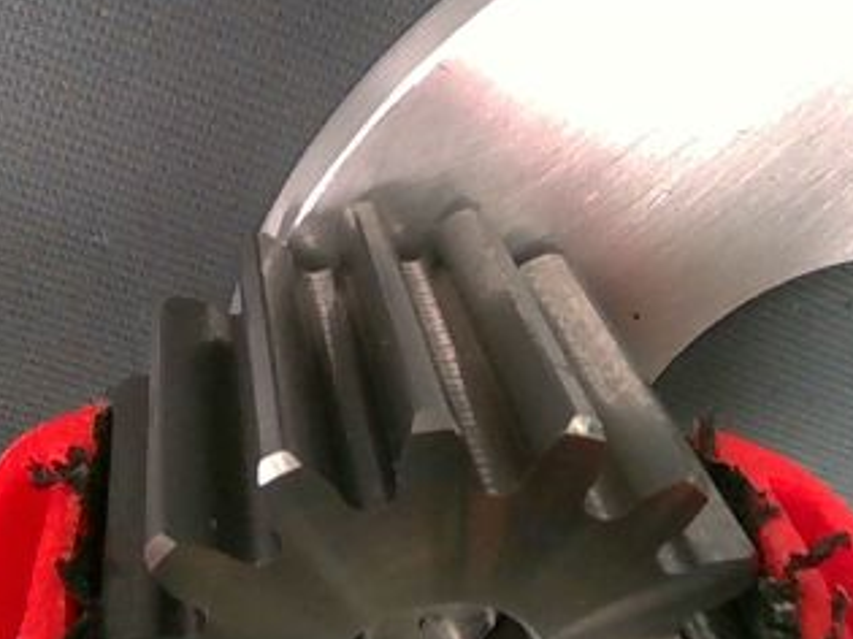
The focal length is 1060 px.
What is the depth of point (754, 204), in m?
0.10
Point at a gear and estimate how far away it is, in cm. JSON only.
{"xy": [423, 548], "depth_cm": 6.9}
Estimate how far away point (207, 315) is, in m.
0.09
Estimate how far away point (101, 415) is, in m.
0.09
